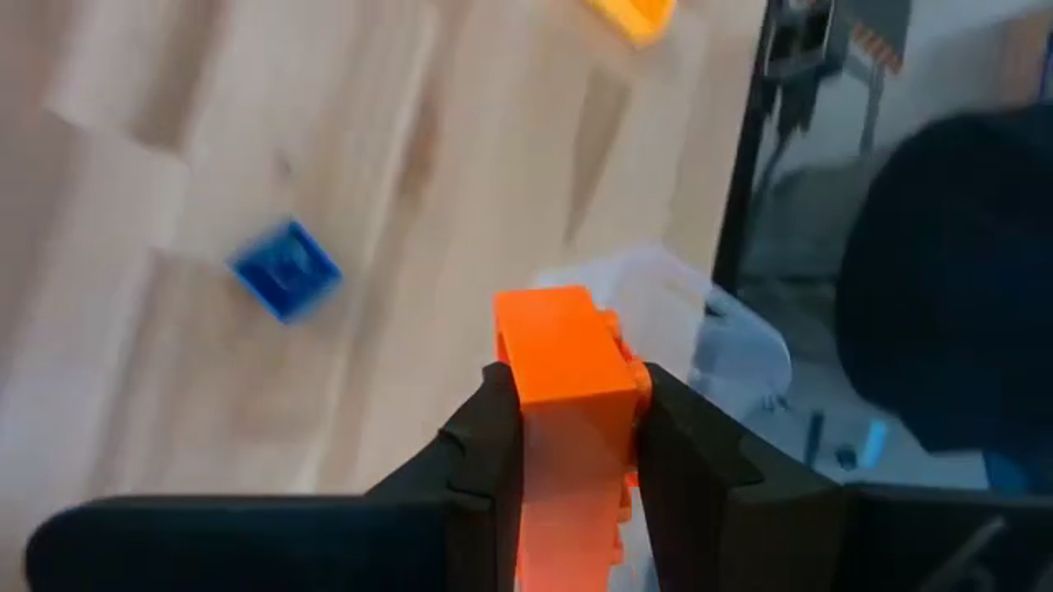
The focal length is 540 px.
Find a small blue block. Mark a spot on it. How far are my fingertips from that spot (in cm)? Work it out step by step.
Where the fingertips would meet: at (579, 394), depth ≈ 11.0 cm
Small blue block: at (283, 268), depth ≈ 22.7 cm
Ahead = object depth − fingertip depth = 22.7 − 11.0 = 11.7 cm
Right of the fingertips ≈ -11.5 cm
Down from the fingertips ≈ -3.3 cm
Distance = √(ahead² + right² + down²) = √(11.7² + (-11.5)² + (-3.3)²) = 16.7 cm
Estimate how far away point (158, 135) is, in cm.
21.5
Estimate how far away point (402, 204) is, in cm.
26.7
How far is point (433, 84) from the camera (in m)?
0.271
